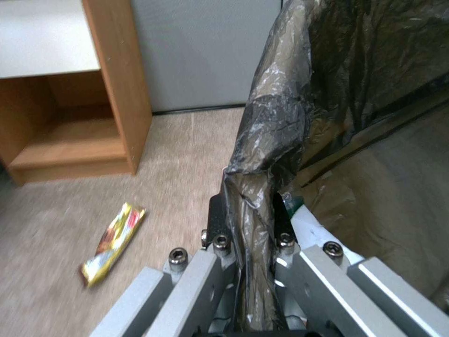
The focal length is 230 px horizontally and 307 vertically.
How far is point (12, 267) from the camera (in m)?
0.49
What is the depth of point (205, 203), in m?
0.58
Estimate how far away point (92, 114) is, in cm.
77.2
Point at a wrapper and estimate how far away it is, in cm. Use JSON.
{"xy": [124, 226], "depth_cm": 53.6}
